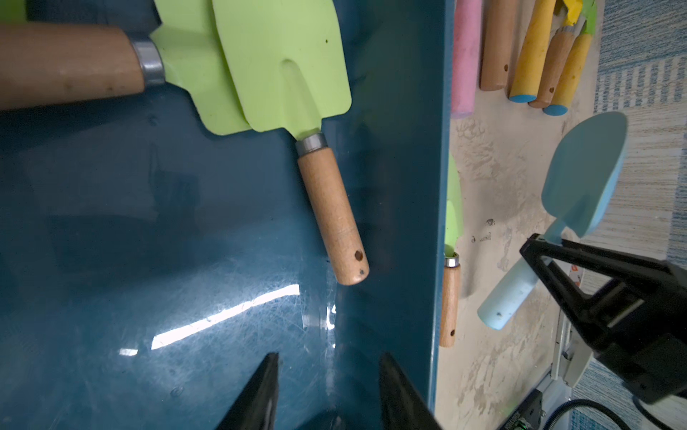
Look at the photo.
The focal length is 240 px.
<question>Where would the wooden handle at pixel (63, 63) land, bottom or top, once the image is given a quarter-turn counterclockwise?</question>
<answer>bottom</answer>
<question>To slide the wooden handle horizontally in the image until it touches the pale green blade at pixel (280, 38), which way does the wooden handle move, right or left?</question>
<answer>right</answer>
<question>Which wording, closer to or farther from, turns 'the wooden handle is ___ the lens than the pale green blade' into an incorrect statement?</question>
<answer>farther from</answer>
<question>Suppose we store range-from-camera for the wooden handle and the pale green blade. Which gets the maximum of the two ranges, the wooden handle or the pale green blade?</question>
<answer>the pale green blade</answer>
